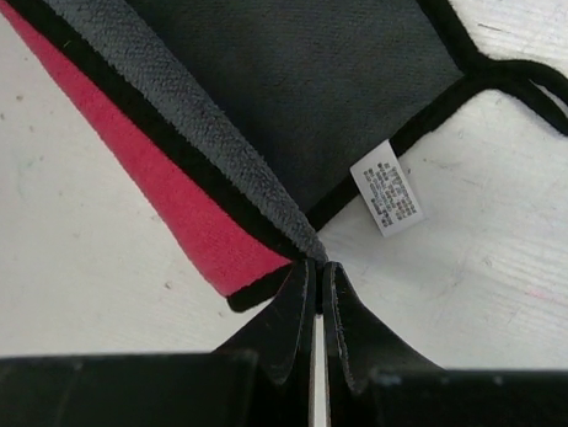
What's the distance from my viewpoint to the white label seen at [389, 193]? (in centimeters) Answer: Approximately 21.4 cm.
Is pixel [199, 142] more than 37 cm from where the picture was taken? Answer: No.
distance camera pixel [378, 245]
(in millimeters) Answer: Approximately 220 mm.
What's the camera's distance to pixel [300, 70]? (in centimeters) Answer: Approximately 21.1 cm.
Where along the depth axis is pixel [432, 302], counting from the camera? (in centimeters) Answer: Approximately 21.9 cm.
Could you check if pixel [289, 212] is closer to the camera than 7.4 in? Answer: Yes.
